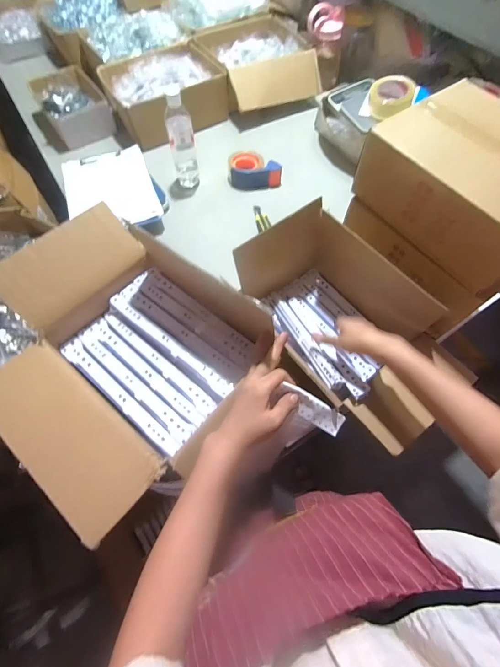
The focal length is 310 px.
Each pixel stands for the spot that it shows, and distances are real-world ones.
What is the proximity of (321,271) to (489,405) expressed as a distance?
19.42 inches

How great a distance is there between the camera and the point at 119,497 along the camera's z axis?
1.358 ft

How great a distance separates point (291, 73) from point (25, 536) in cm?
179.0

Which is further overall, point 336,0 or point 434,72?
point 434,72

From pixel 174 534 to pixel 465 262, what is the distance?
58.6 centimetres

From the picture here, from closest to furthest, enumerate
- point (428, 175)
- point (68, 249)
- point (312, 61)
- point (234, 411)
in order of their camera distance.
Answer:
point (234, 411) < point (428, 175) < point (68, 249) < point (312, 61)

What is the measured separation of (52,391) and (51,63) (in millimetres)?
1428

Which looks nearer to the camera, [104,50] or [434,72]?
[104,50]

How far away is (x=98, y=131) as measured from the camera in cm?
94.8

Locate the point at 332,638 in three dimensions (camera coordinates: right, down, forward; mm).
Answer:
(57, 211, 216)

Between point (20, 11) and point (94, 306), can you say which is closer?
point (94, 306)

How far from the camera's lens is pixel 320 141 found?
98.6 cm

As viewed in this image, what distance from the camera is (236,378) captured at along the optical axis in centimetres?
52.4

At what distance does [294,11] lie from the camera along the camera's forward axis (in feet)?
3.956

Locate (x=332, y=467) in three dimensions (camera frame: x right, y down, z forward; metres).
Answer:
(0.370, 0.601, 1.397)

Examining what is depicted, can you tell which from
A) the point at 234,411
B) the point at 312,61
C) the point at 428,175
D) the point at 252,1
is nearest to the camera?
the point at 234,411

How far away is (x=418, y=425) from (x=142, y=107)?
107.5 centimetres

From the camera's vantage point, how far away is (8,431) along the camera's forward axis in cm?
44.5

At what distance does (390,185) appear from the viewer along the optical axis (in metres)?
0.549

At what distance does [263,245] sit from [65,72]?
98.7cm

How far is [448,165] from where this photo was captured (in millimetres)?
525

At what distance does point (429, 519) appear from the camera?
46.44 inches

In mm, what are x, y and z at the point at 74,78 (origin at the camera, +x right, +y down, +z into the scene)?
(-565, -821, 1005)
